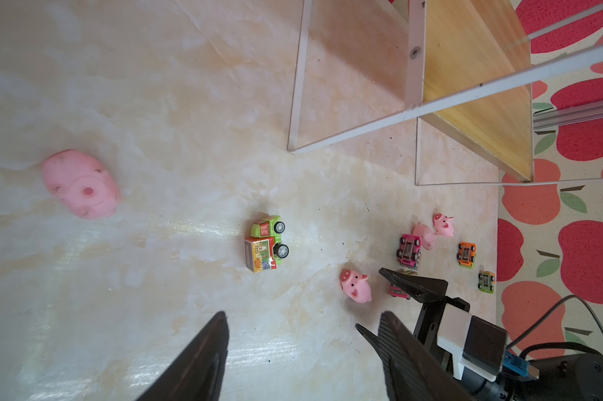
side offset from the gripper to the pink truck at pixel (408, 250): 17.3 centimetres right
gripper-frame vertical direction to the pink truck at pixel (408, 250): down
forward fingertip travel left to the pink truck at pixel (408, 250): 24.1 centimetres
